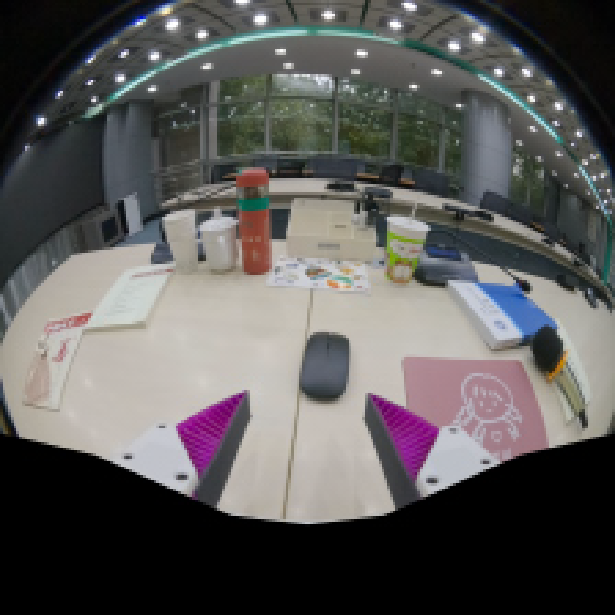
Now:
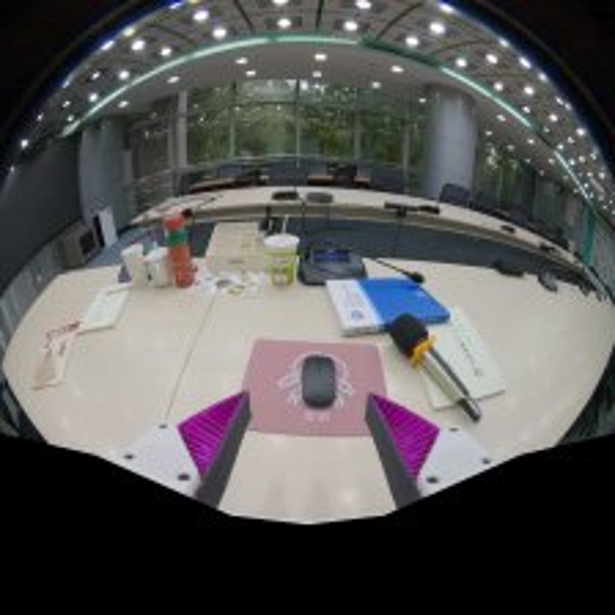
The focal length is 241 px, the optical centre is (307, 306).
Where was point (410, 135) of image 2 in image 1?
[445, 140]
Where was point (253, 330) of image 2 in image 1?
[392, 343]
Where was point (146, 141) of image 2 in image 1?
[174, 132]
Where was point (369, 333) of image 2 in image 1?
[512, 347]
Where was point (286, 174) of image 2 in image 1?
[331, 169]
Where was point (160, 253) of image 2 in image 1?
[223, 224]
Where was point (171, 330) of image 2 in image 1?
[254, 338]
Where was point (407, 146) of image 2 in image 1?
[443, 151]
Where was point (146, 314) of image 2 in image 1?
[202, 309]
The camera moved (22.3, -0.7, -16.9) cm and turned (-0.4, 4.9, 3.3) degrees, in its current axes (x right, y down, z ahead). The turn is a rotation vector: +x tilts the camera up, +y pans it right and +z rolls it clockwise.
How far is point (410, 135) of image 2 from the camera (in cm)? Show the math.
Same point in image 1: (445, 140)
Lens distortion: too large to triangulate
Estimated depth ≈ 424.2 cm
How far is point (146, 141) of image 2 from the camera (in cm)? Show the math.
Same point in image 1: (174, 132)
Lens distortion: too large to triangulate
Estimated depth ≈ 338.4 cm
